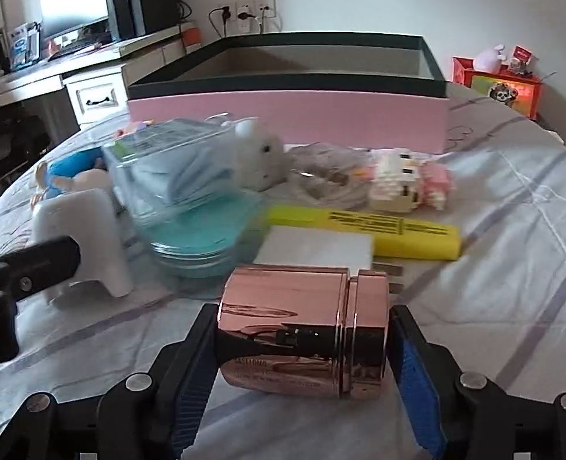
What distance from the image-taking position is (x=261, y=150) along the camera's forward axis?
0.224 metres

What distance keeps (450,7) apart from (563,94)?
63.8 centimetres

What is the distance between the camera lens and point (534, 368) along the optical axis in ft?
0.362

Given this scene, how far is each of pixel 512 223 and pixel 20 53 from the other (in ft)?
8.137

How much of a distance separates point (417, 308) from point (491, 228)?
3.04 inches

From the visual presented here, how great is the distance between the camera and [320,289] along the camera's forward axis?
10.9 centimetres

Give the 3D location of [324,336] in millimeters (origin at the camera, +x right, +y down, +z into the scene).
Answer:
(12, 30, 99)

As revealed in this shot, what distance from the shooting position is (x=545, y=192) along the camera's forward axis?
0.201 meters

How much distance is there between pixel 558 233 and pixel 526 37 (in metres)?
1.427

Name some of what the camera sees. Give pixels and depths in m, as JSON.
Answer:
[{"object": "striped bedsheet", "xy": [542, 232], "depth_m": 0.171}, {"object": "pink box", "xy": [286, 110], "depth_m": 0.269}, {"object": "rose-gold cylinder", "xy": [303, 332], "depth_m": 0.101}]

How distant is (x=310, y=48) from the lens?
0.443 meters

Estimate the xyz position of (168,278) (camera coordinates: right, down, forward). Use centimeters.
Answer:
(-5.8, 2.5, 17.5)

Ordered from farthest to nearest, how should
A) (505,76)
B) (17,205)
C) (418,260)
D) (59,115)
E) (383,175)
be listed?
(59,115), (505,76), (17,205), (383,175), (418,260)

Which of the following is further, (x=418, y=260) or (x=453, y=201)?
(x=453, y=201)

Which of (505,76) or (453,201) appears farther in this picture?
(505,76)

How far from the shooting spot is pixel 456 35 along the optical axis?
1.147 meters

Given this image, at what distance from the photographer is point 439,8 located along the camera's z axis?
1101 millimetres

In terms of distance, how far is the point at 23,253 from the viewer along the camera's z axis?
0.109 metres
